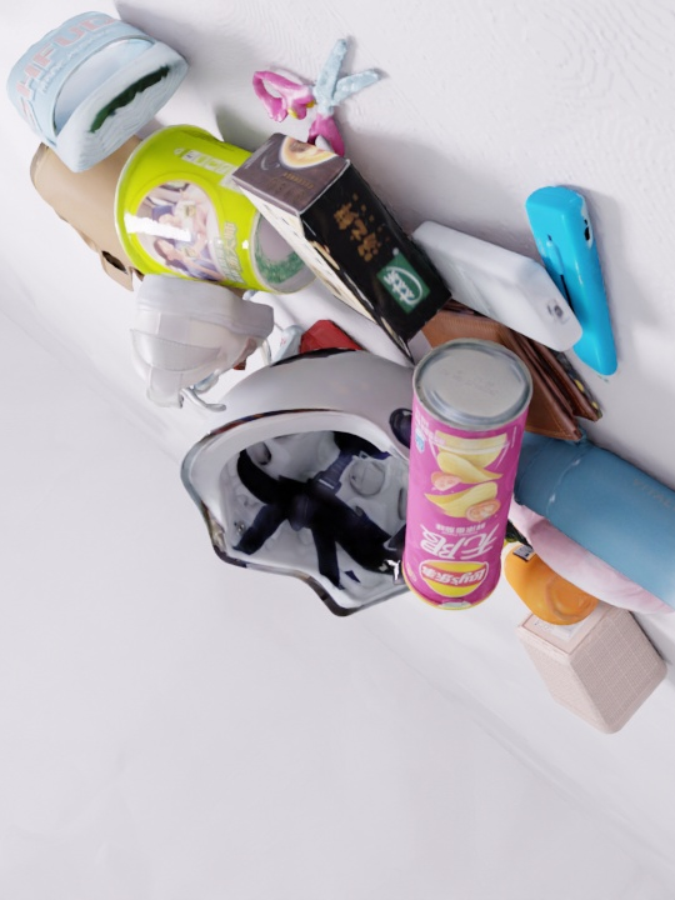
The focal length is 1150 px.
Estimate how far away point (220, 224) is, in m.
0.725
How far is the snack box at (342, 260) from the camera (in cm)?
67.7
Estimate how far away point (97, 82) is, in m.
0.746
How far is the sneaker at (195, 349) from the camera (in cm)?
84.5
